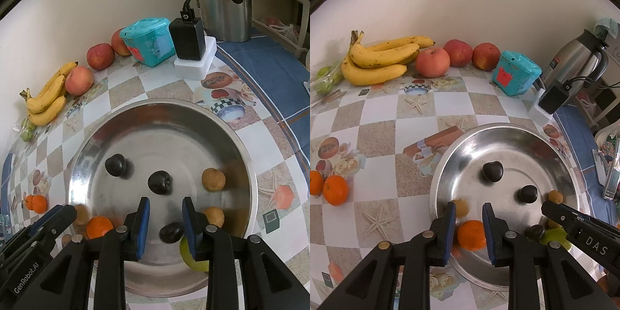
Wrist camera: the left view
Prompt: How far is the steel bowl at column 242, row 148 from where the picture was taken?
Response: roughly 124 millimetres

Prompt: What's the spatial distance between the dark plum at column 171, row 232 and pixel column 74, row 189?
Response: roughly 149 millimetres

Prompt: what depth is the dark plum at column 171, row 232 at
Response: roughly 130 millimetres

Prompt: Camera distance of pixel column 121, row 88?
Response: roughly 257 millimetres

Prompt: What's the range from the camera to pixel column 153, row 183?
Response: roughly 157 millimetres

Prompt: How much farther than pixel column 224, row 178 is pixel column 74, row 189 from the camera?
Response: roughly 52 millimetres

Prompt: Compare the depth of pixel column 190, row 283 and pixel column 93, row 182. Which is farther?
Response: pixel column 93, row 182

